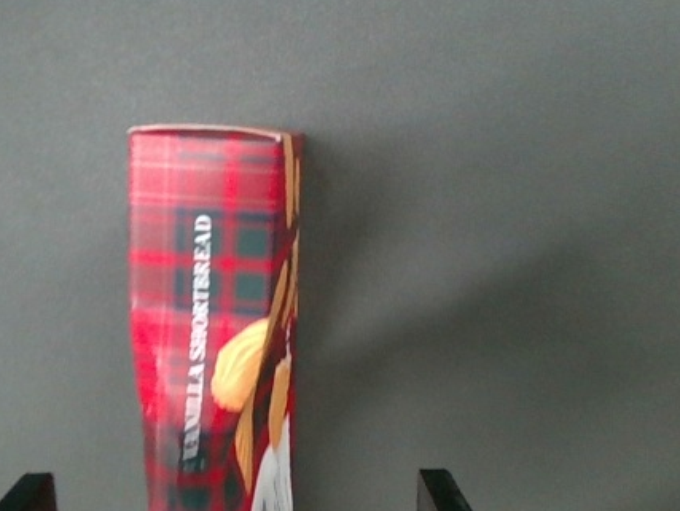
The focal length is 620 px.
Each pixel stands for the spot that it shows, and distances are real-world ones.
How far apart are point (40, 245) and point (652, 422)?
11.18 inches

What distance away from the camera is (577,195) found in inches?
10.55

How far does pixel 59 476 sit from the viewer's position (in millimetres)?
282

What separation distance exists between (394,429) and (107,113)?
18.8 centimetres

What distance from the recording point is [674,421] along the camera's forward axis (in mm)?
288

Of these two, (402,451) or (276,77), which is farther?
(402,451)

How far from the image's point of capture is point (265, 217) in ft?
0.52

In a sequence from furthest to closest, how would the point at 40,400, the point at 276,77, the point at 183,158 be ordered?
the point at 40,400
the point at 276,77
the point at 183,158

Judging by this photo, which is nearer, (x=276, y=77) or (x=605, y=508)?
(x=276, y=77)

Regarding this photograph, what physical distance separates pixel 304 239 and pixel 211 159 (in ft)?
0.38

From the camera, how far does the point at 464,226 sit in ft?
0.88

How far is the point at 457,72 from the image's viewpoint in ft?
0.84

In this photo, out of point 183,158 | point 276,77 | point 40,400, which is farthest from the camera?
point 40,400

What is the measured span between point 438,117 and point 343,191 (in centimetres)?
4.9

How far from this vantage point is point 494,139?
262 millimetres

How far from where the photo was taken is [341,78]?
255mm

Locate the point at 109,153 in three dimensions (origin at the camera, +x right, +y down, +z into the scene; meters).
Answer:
(-0.099, -0.044, 0.256)

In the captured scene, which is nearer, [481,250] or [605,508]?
[481,250]

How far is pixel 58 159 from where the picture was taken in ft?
0.84

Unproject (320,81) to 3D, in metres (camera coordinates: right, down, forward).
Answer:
(-0.008, -0.071, 0.255)

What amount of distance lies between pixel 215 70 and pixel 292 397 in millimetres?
143

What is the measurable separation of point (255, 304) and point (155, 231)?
3.2 cm

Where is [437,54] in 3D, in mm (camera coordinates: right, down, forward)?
(38, -80, 255)
